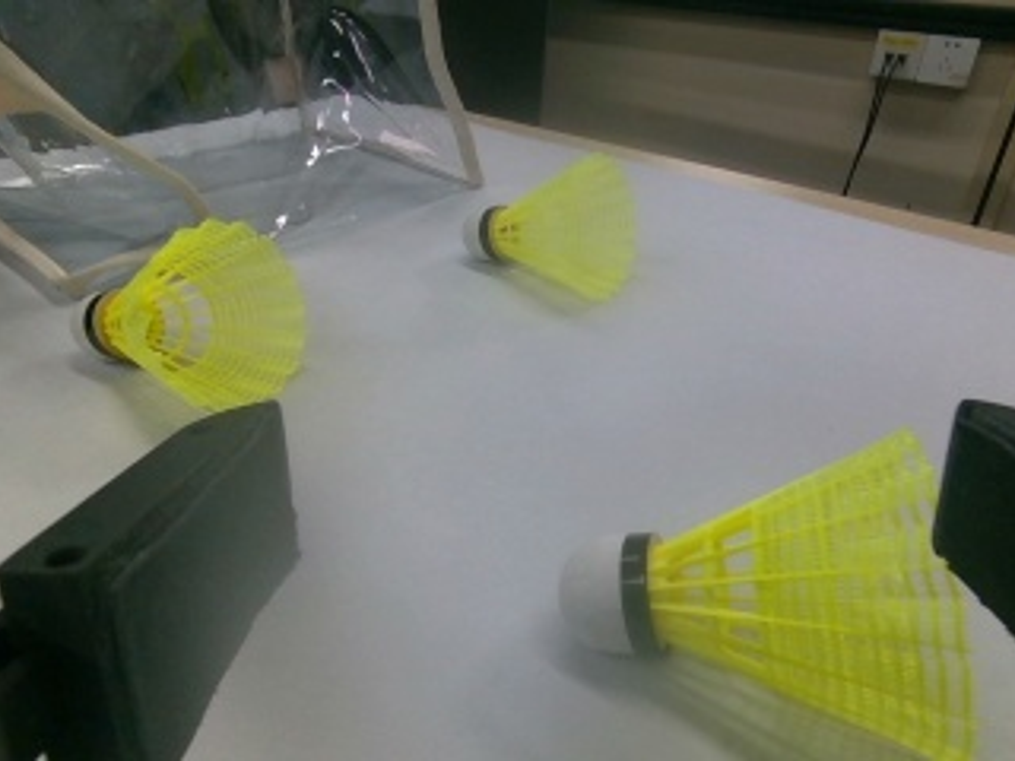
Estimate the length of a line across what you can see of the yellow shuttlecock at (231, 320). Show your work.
Real size ≈ 6.0 cm
Edges: (140, 271), (299, 357)
Apparent size = √((299 - 140)² + (357 - 271)²) = 181 px
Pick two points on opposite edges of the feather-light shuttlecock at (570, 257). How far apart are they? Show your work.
Real size ≈ 5.6 cm
Edges: (536, 190), (592, 300)
Apparent size = √((592 - 536)² + (300 - 190)²) = 123 px
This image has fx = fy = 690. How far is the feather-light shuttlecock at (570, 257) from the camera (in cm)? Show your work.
Distance = focal length · real size / apparent size = 690 · 5.6 / 123 = 31.4 cm
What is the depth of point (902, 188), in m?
1.376
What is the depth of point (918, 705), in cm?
11.6
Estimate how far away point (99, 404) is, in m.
0.238
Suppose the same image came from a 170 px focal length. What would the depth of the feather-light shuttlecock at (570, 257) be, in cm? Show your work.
Distance = focal length · real size / apparent size = 170 · 5.6 / 123 = 7.7 cm
